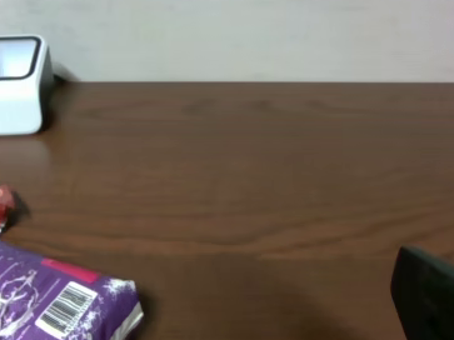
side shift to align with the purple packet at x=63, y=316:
5.8 cm to the left.
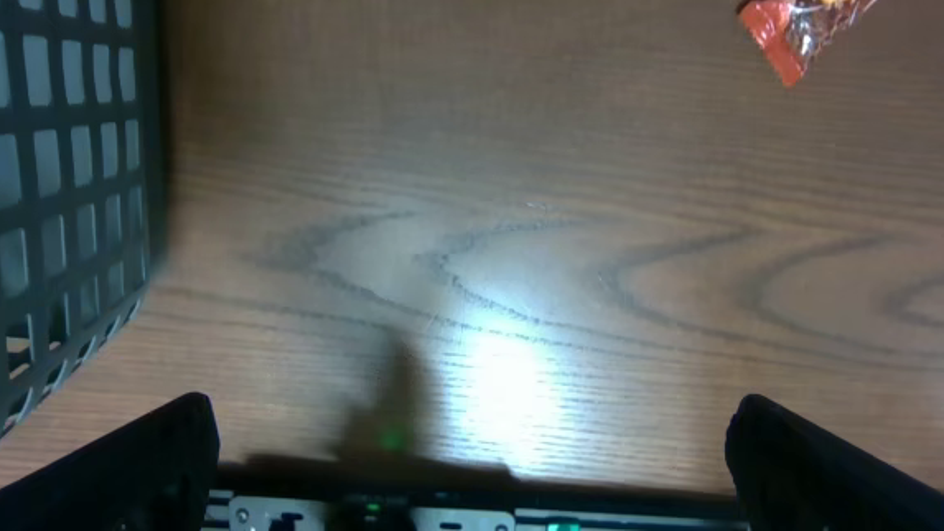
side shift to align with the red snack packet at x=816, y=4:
19.2 cm to the right.
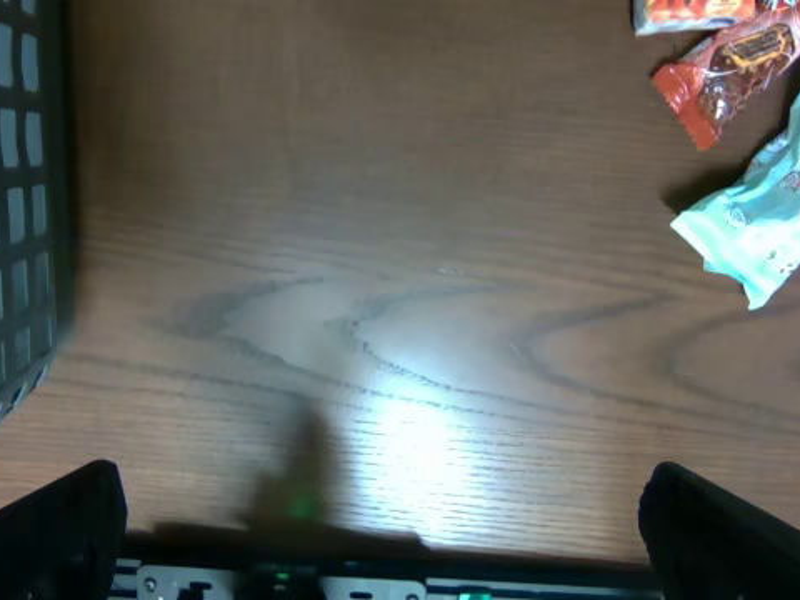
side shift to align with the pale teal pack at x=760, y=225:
20.7 cm to the right.
